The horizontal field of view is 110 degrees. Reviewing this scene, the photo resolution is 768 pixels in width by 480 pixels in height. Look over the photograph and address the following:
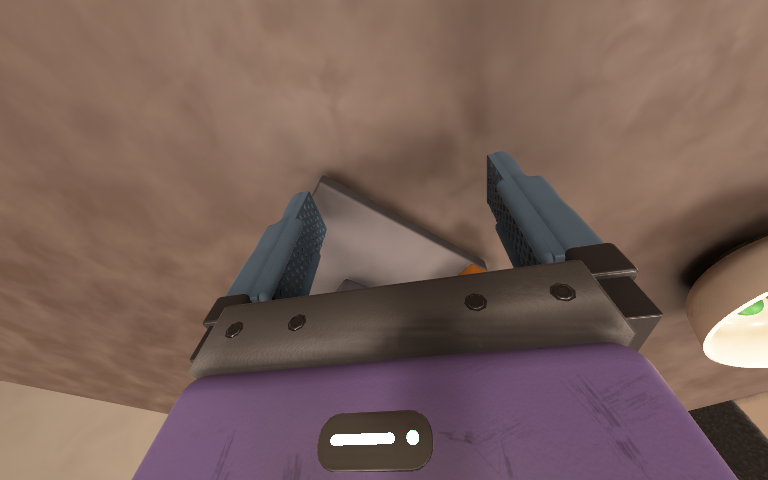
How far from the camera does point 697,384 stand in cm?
33.6

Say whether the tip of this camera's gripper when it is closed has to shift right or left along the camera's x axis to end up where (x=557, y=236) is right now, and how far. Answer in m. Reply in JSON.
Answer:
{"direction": "right", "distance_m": 0.044}

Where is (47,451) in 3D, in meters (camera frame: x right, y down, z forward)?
(-2.443, 1.536, 1.962)

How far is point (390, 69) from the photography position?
0.135m

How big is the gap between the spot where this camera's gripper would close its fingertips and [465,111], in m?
0.058

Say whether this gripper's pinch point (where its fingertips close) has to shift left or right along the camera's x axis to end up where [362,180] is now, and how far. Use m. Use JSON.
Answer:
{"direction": "left", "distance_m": 0.022}

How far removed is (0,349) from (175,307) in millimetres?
292

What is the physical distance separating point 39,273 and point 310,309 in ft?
1.116

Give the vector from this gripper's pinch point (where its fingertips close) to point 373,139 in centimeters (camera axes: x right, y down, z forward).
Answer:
(-1.4, -3.4, 0.6)

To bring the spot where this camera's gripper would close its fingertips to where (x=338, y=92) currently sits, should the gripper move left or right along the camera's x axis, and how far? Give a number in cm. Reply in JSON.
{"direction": "left", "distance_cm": 3.2}

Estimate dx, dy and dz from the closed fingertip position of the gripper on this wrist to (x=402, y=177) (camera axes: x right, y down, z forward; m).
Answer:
(0.004, -0.015, 0.021)

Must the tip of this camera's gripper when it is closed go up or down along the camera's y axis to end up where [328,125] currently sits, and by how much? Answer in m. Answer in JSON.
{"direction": "up", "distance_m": 0.040}

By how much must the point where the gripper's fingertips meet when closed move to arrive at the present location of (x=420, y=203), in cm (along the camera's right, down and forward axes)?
(1.7, 0.0, 3.2)

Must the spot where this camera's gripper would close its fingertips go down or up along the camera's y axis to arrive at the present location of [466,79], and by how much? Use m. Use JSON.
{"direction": "up", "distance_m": 0.056}

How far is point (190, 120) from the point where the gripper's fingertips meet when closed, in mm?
126

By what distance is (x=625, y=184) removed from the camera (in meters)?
0.170

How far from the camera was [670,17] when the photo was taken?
11.9 cm

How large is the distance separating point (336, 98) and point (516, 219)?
4.35 inches

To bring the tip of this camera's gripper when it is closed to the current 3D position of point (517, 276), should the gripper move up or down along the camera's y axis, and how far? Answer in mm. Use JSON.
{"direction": "down", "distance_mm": 33}

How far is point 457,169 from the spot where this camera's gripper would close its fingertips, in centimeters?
4.5
